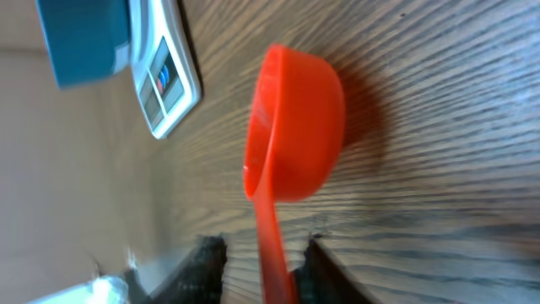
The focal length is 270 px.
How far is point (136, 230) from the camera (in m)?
0.719
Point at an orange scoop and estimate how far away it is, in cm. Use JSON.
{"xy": [297, 118], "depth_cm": 9.1}
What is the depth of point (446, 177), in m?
0.094
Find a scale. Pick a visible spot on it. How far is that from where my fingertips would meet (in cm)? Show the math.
Where the fingertips would meet: pixel (267, 251), depth ~ 9.5 cm
Scale: pixel (107, 35), depth ~ 23.9 cm
Ahead = object depth - fingertip depth = 23.9 - 9.5 = 14.4 cm
Right of the fingertips ~ -14.1 cm
Down from the fingertips ~ -13.7 cm
Total distance = sqrt(ahead**2 + right**2 + down**2) = sqrt(14.4**2 + (-14.1)**2 + (-13.7)**2) = 24.4 cm
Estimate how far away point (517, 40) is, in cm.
7.4
